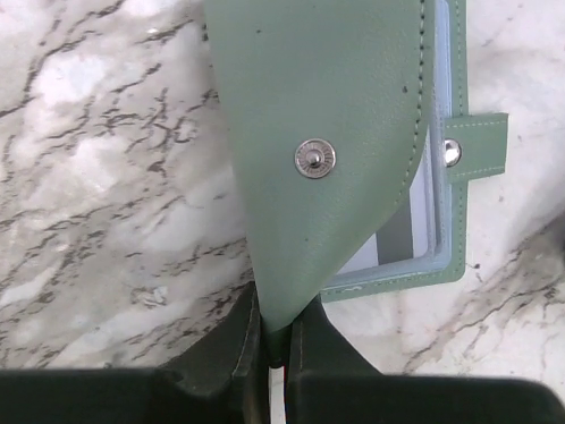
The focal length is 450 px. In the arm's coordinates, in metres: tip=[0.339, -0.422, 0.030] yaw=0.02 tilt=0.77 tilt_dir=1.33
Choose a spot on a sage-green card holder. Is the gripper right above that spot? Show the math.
Sage-green card holder: at (330, 50)
Where the gripper would land: (277, 286)
Offset right in the picture ≈ -0.001 m
Offset up in the picture ≈ 0.064 m
Picture right, in the arm's axes = (cos(yaw), sin(yaw)) = (cos(0.02), sin(0.02)) = (1.000, 0.020)
Picture up, in the arm's axes = (-sin(yaw), cos(yaw)) = (-0.020, 1.000)
Move = offset right × picture right + offset up × picture up = -0.001 × (1.000, 0.020) + 0.064 × (-0.020, 1.000) = (-0.002, 0.064) m
Target = tip + move = (0.339, -0.422) + (-0.002, 0.064) = (0.337, -0.358) m
Length of the move = √((-0.002)² + 0.064²) = 0.064 m
Lined up (within 0.02 m)? 0.064 ≥ 0.02, so no
